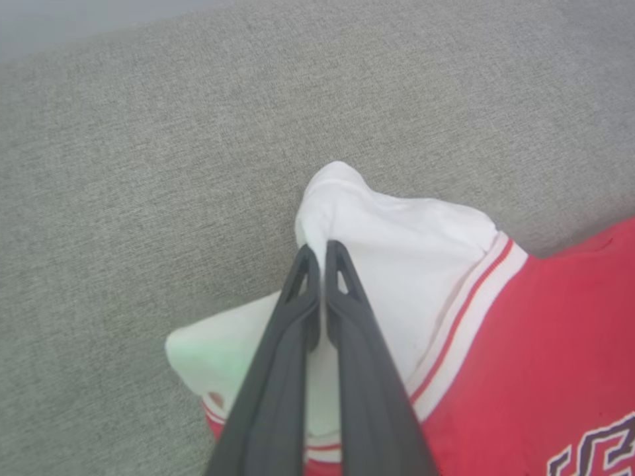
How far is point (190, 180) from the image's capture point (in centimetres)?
17.4

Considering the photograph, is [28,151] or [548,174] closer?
[28,151]

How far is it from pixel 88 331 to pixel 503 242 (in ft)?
0.675

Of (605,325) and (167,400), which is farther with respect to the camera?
(605,325)

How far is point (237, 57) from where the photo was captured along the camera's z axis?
19.9cm

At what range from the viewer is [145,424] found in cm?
14.5

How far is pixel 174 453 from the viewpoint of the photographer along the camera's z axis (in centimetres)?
14.3

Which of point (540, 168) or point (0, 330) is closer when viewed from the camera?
point (0, 330)

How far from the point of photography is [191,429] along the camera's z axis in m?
0.146

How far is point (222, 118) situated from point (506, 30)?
0.221 metres

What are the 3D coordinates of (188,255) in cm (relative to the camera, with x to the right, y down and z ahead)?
(-6.3, 0.8, 16.3)

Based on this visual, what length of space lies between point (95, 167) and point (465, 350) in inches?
8.22

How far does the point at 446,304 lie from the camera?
0.153 m

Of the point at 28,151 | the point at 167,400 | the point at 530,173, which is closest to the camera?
the point at 167,400

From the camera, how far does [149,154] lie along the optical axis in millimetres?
176

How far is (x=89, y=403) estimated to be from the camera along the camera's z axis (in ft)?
0.475

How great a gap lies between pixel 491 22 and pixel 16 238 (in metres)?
0.329

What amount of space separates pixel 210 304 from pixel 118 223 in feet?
0.201

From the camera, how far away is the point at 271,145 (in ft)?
0.599

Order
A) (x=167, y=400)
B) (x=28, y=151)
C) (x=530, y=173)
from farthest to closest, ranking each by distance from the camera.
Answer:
1. (x=530, y=173)
2. (x=28, y=151)
3. (x=167, y=400)

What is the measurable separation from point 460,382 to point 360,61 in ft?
0.645

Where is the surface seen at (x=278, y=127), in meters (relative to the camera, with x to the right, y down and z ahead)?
(-0.022, -0.064, 0.186)

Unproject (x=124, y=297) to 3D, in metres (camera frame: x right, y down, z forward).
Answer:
(-0.089, 0.028, 0.156)
